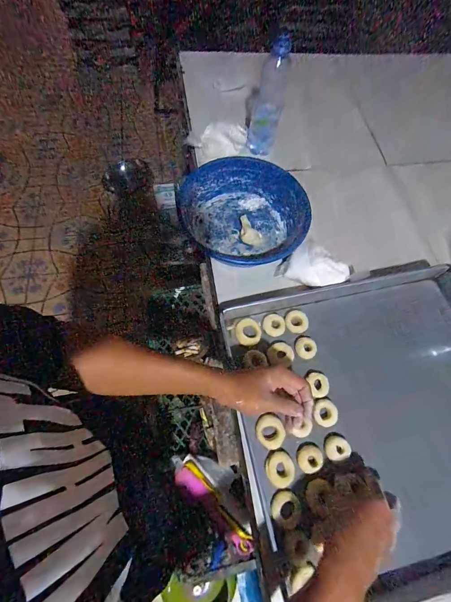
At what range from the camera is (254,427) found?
19.84 inches

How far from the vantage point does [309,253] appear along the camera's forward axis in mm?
587

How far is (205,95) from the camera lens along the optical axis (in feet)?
3.12

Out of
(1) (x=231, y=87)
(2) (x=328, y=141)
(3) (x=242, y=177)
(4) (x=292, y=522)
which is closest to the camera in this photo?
(4) (x=292, y=522)

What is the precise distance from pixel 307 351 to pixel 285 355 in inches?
1.66

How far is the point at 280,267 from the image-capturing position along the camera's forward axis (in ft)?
2.02

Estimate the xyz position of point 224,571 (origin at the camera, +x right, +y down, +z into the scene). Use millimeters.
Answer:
(-2, 494, 552)

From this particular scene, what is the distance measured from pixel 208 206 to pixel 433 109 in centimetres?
53.8

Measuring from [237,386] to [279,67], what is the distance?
0.62 meters

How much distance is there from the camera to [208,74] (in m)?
0.88

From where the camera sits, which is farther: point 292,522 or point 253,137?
point 253,137

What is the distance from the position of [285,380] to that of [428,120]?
68.4 cm

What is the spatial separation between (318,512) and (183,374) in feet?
0.94

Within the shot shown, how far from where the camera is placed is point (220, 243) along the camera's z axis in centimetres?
64.2

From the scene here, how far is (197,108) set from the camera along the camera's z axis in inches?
39.33

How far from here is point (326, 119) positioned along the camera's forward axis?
2.335 feet

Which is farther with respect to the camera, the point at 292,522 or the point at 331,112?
the point at 331,112

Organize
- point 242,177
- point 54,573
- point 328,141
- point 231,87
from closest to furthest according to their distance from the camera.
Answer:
point 54,573 → point 242,177 → point 328,141 → point 231,87

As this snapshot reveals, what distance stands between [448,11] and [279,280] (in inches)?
22.22

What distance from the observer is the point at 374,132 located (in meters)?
0.72

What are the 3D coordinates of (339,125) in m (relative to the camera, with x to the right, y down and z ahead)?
(0.272, -0.417, 0.720)

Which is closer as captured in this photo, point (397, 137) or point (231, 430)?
point (231, 430)

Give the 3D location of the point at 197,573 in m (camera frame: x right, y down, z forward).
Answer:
(-0.051, 0.493, 0.548)
